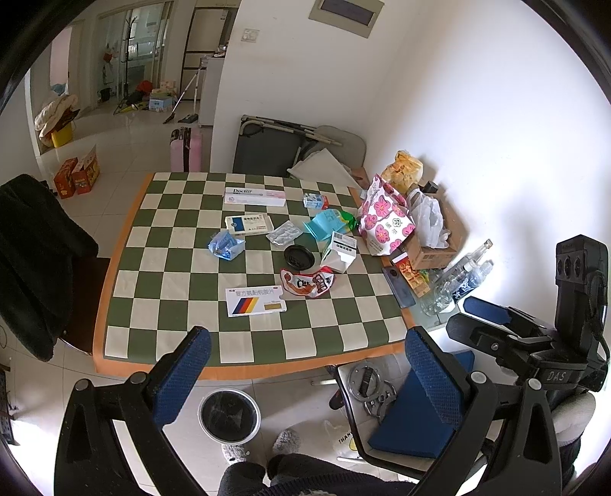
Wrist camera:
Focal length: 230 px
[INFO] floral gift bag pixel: (385, 221)
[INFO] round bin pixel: (229, 416)
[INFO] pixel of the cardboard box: (431, 258)
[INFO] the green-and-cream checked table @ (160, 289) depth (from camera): 505 mm.
